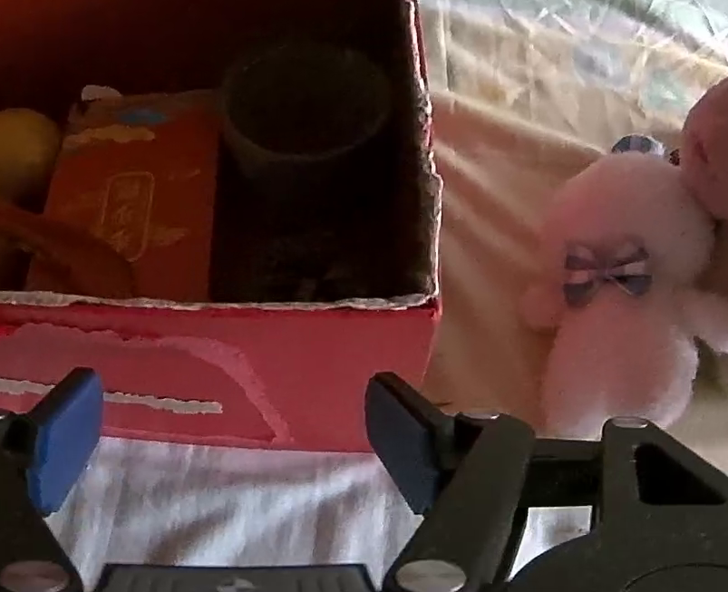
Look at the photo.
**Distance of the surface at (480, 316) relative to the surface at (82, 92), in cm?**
The surface at (82, 92) and the surface at (480, 316) sit about 24.4 centimetres from each other.

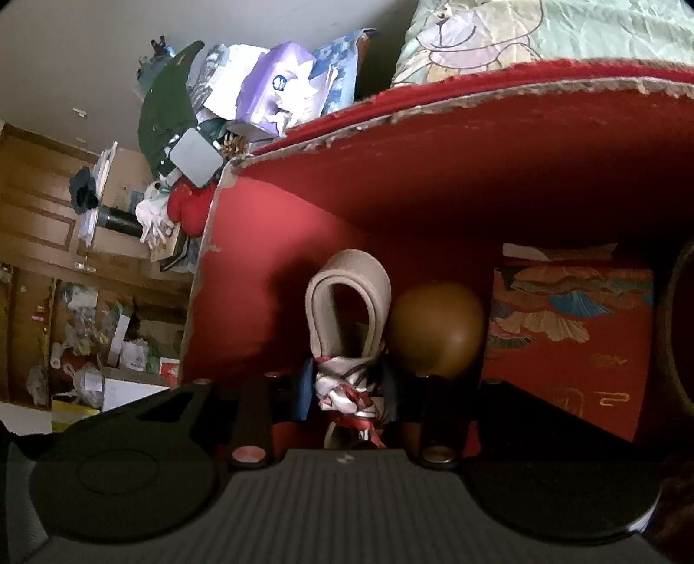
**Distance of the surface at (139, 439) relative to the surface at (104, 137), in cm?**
The surface at (104, 137) and the surface at (139, 439) sit about 188.7 centimetres from each other.

